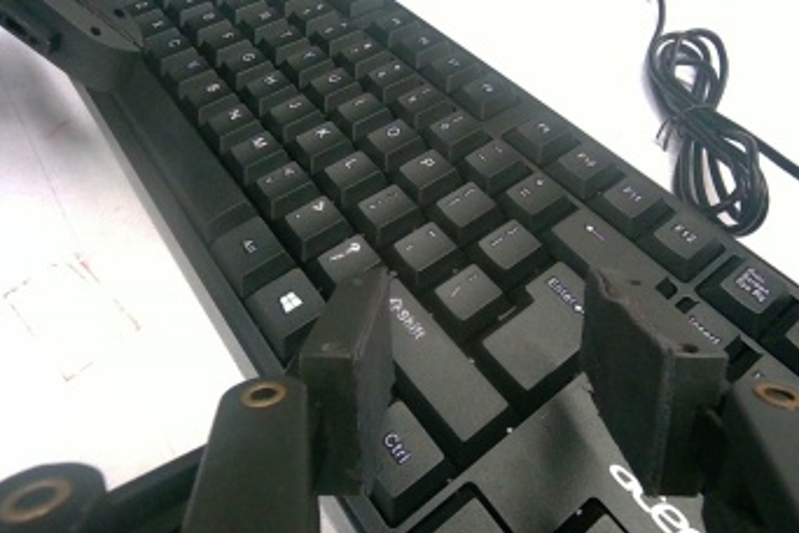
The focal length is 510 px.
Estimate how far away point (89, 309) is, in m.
0.15
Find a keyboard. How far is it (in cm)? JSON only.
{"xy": [335, 146], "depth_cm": 16.4}
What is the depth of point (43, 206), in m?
0.18
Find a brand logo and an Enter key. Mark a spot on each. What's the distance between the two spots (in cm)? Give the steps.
Brand logo: pixel (669, 517), depth ≈ 10.6 cm
Enter key: pixel (531, 347), depth ≈ 12.4 cm
Offset in the image plane ≈ 4.3 cm
Depth offset = 12.4 − 10.6 = 1.8 cm
Distance = √(offset in the image plane² + depth offset²) = √(4.3² + 1.8²) = 4.7 cm
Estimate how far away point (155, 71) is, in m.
0.20
